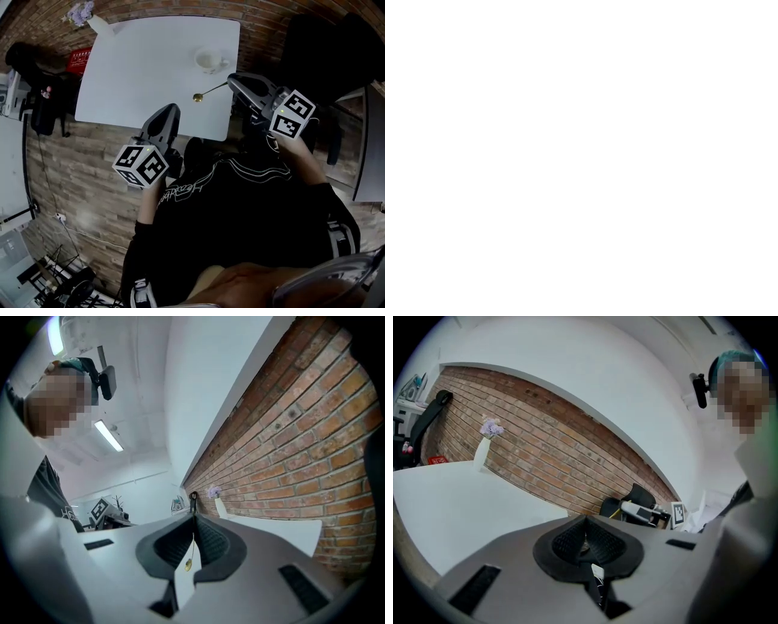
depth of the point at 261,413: 345 mm
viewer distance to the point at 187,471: 1485 mm
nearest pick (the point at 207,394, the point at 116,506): the point at 207,394
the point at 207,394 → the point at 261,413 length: 349 mm
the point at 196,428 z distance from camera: 769 mm
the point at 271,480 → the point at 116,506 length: 4057 mm
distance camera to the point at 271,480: 398 mm
